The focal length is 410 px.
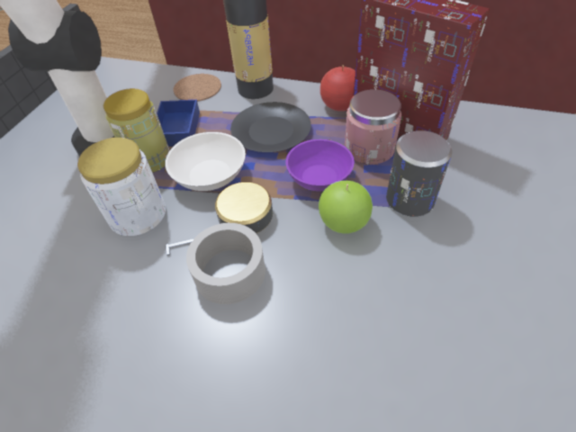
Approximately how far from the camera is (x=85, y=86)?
2.100 ft

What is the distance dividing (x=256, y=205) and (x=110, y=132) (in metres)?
0.32

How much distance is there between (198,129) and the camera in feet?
2.56

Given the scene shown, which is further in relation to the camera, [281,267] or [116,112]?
[116,112]

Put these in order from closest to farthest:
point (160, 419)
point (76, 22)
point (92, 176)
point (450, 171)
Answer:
point (160, 419) < point (92, 176) < point (76, 22) < point (450, 171)

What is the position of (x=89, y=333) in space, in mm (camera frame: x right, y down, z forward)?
(-253, 150, 517)

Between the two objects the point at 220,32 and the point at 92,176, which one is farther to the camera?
the point at 220,32

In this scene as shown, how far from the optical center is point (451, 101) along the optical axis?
62.5 centimetres

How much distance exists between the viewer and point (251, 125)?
772mm

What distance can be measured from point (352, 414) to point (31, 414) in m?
0.36

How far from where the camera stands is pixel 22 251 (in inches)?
23.92

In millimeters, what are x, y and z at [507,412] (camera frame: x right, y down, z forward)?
(235, 211, 435)

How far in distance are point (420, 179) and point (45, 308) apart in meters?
0.53

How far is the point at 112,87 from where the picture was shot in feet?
2.92

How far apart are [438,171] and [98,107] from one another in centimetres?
54.5

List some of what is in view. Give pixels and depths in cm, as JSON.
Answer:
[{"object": "bowl", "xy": [319, 164], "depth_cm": 69.2}, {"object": "plate", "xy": [271, 126], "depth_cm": 76.7}, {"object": "jar", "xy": [138, 124], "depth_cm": 62.5}, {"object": "can", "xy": [245, 206], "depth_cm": 59.8}]

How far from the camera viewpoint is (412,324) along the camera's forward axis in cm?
50.4

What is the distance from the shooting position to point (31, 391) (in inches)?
18.63
